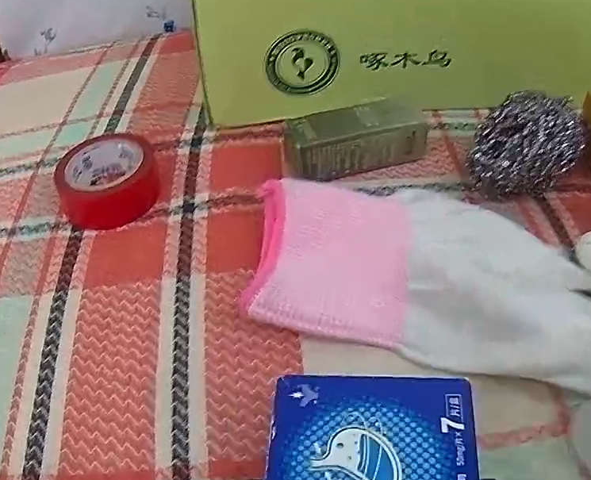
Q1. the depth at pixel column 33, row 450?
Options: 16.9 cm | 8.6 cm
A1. 16.9 cm

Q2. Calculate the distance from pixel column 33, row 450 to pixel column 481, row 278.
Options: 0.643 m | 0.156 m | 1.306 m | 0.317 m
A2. 0.156 m

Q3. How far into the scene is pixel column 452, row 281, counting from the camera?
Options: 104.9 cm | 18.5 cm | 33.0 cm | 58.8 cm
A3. 18.5 cm

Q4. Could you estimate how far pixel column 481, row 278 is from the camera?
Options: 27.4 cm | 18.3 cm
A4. 18.3 cm

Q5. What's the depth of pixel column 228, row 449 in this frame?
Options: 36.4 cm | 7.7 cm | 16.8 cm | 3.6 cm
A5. 16.8 cm

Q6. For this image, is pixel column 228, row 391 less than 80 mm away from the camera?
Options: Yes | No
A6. No

